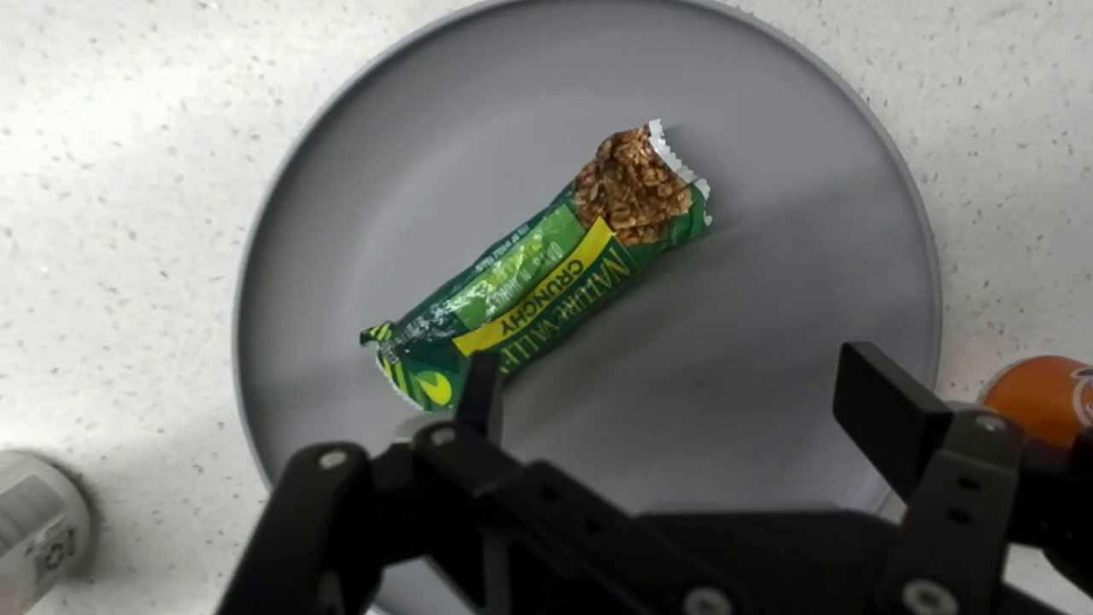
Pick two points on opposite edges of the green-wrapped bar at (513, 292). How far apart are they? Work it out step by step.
Real size ~ 13.0 cm
Endpoints: (392, 384), (685, 163)
Size in the image = sqrt((685 - 392)**2 + (384 - 163)**2) = 367 px
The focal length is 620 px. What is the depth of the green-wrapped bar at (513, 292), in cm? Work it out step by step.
Depth = focal length * real size / size in the image = 620 * 13.0 / 367 = 22.0 cm
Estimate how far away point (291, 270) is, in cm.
22.3
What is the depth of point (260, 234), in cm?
21.3
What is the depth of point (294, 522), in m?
0.090
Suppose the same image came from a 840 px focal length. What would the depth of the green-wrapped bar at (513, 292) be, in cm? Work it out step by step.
Depth = focal length * real size / size in the image = 840 * 13.0 / 367 = 29.8 cm
